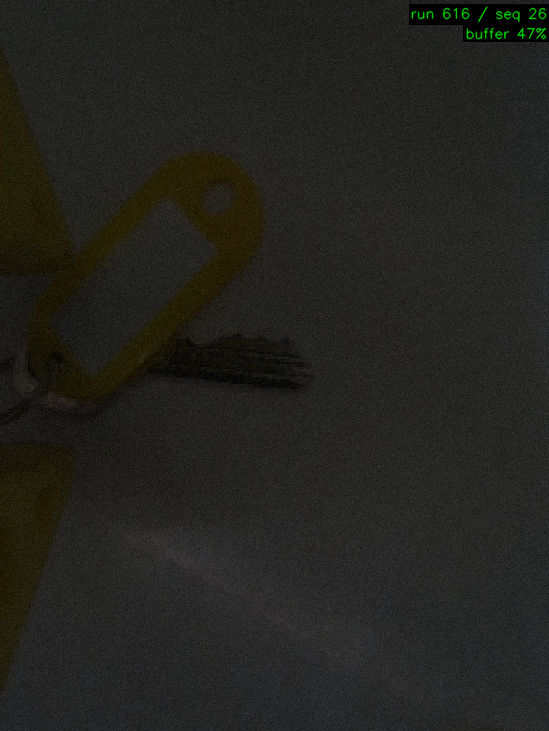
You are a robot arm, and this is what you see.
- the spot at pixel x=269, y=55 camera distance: 4 inches
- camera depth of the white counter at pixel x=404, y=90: 3 inches
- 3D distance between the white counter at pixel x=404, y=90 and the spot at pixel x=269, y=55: 1 inch
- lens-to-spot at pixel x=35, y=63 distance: 4 inches
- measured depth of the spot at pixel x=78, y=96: 4 inches
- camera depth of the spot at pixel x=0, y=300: 4 inches
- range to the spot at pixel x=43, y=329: 4 inches
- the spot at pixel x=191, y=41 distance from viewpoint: 4 inches
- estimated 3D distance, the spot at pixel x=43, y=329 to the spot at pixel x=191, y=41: 2 inches
